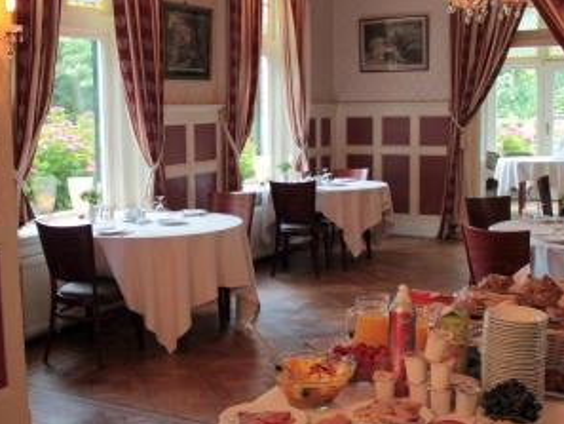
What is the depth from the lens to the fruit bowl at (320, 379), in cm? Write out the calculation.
Edge pixels: (276, 375), (352, 375)
Real size parallel to the image plane ≈ 19.2 cm
Size in the image = 352 - 276 = 76 px
Focal length ≈ 810 px
Distance = focal length * real size / size in the image = 810 * 19.2 / 76 = 204.6 cm
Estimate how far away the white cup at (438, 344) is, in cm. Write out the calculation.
Edge pixels: (438, 328), (438, 363)
Real size parallel to the image plane ≈ 8.5 cm
Size in the image = 363 - 328 = 35 px
Distance = focal length * real size / size in the image = 810 * 8.5 / 35 = 196.7 cm
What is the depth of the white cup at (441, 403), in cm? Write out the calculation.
Edge pixels: (439, 389), (439, 416)
Real size parallel to the image plane ≈ 6.6 cm
Size in the image = 416 - 389 = 27 px
Distance = focal length * real size / size in the image = 810 * 6.6 / 27 = 198.0 cm
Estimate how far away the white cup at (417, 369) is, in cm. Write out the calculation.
Edge pixels: (416, 354), (416, 384)
Real size parallel to the image plane ≈ 7.5 cm
Size in the image = 384 - 354 = 30 px
Distance = focal length * real size / size in the image = 810 * 7.5 / 30 = 202.5 cm
